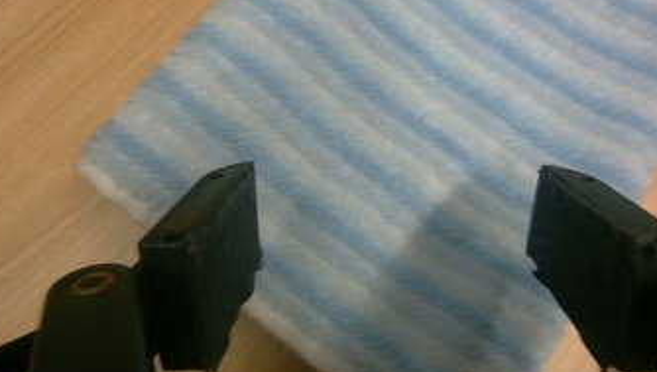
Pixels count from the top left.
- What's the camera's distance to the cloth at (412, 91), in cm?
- 13.4 centimeters, roughly.
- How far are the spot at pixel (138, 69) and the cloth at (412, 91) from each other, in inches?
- Looks like 3.7 inches.
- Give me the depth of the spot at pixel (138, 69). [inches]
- Roughly 5.9 inches.
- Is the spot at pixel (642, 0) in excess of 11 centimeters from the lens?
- Yes.
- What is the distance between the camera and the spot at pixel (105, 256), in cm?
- About 13.6 centimeters.
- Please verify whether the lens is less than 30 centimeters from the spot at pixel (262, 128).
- Yes.
